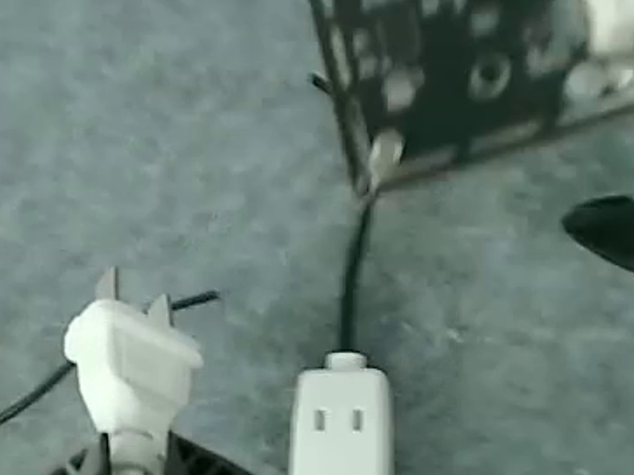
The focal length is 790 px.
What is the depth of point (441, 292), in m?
0.273
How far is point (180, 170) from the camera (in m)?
0.334
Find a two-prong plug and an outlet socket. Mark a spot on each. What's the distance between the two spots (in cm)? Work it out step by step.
Two-prong plug: at (131, 360), depth ≈ 13.7 cm
Outlet socket: at (343, 446), depth ≈ 24.9 cm
Difference across the image ≈ 6.5 cm
Depth difference = 24.9 − 13.7 = 11.2 cm
Distance = √(difference across the image² + depth difference²) = √(6.5² + 11.2²) = 12.9 cm
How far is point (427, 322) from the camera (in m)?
0.271
